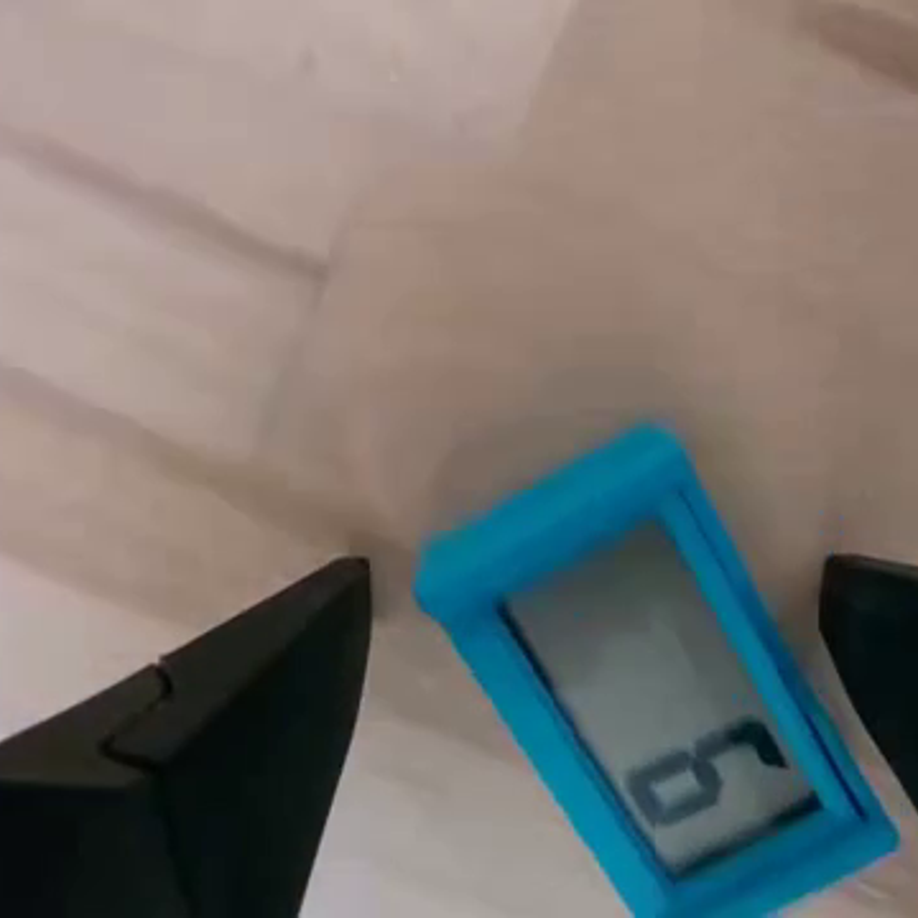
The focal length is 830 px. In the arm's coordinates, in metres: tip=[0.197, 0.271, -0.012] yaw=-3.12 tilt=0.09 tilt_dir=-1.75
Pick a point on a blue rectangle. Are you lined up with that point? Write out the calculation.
Blue rectangle: pixel (648, 679)
Going straight down, the gripper lands at: (609, 598)
Offset right in the image ≈ 0.004 m
Offset up in the image ≈ -0.008 m
Image right, in the arm's axes = (cos(yaw), sin(yaw)) = (cos(-3.12), sin(-3.12)) = (-1.000, -0.022)
Image up, in the arm's axes = (-sin(yaw), cos(yaw)) = (0.022, -1.000)
Move = offset right * image right + offset up * image up = 0.004 * (-1.000, -0.022) + (-0.008) * (0.022, -1.000) = (-0.004, 0.008) m
Goal = tip + move = (0.197, 0.271) + (-0.004, 0.008) = (0.193, 0.279) m
Distance to move = sqrt((-0.004)^2 + 0.008^2) = 0.009 m
Lined up (within 0.02 m)? 0.009 < 0.02, so yes
